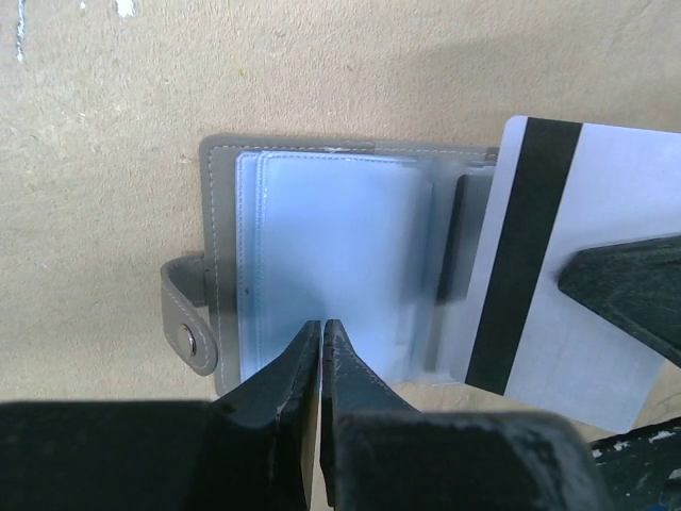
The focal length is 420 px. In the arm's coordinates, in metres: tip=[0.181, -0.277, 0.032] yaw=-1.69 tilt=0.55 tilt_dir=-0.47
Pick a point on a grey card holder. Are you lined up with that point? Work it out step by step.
Grey card holder: pixel (197, 281)
Spot straight below the gripper: (314, 306)
Offset right in the image: about -0.043 m
Offset up in the image: about 0.016 m
Image right, in the arm's axes = (cos(yaw), sin(yaw)) = (cos(-1.69), sin(-1.69)) = (-0.119, -0.993)
Image up, in the arm's axes = (-sin(yaw), cos(yaw)) = (0.993, -0.119)
Move = offset right * image right + offset up * image up = -0.043 * (-0.119, -0.993) + 0.016 * (0.993, -0.119) = (0.021, 0.041) m
New position = tip + move = (0.181, -0.277) + (0.021, 0.041) = (0.202, -0.236) m
Distance to move = sqrt(0.021^2 + 0.041^2) = 0.046 m
Lined up (within 0.02 m)? 0.046 >= 0.02, so no
